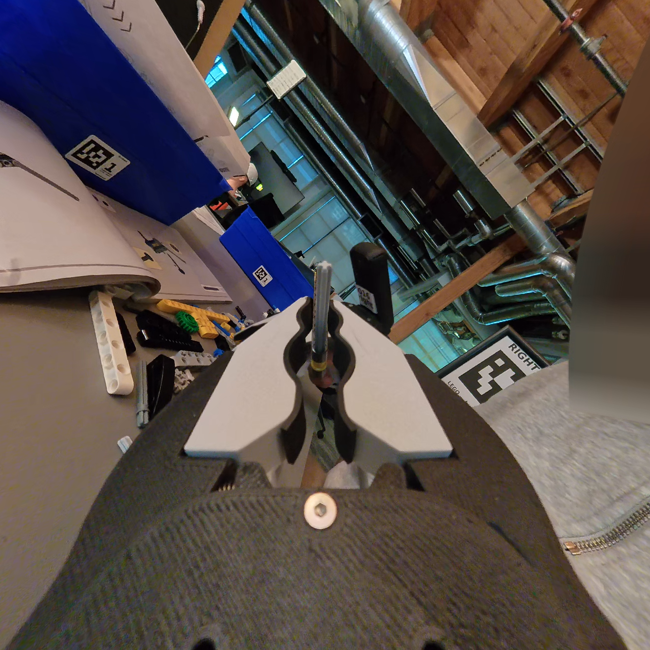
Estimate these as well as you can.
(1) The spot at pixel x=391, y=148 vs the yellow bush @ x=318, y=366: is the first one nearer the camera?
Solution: No.
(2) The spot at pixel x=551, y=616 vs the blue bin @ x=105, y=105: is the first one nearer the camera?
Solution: Yes.
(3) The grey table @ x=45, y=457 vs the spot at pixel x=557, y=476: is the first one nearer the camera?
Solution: Yes.
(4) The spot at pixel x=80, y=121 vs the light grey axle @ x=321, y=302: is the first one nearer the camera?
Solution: No.
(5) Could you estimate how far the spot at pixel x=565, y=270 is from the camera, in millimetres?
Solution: 2218 millimetres.
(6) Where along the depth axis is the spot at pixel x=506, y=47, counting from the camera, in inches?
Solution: 95.0 inches.
